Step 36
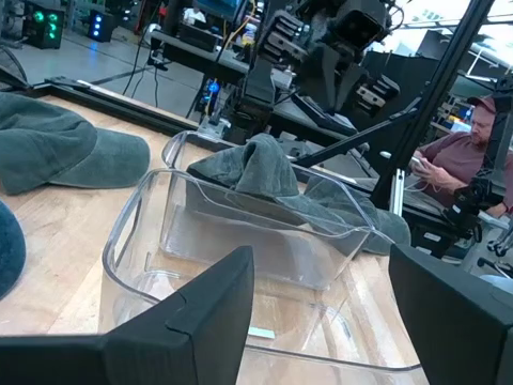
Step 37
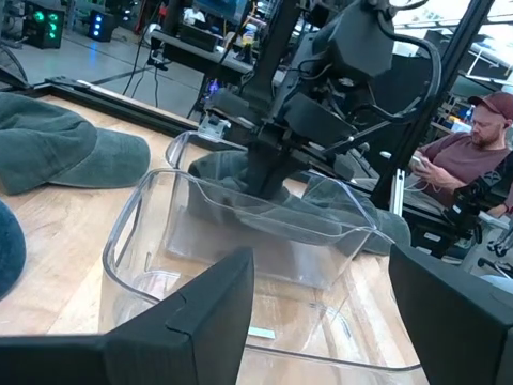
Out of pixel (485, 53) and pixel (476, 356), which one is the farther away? Pixel (485, 53).
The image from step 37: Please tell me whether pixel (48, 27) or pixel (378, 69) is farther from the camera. Pixel (48, 27).
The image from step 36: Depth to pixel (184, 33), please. Approx. 1.134 metres.
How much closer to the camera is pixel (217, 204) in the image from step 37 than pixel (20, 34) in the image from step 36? 3.406 metres.
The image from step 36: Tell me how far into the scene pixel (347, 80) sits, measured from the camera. Approx. 0.400 metres.
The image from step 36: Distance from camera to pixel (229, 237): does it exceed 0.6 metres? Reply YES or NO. NO.
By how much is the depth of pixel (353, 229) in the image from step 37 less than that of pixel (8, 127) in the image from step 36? 0.075 metres.
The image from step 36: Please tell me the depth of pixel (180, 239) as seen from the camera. Approx. 0.368 metres.
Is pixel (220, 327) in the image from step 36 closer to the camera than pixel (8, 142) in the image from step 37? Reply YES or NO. YES.
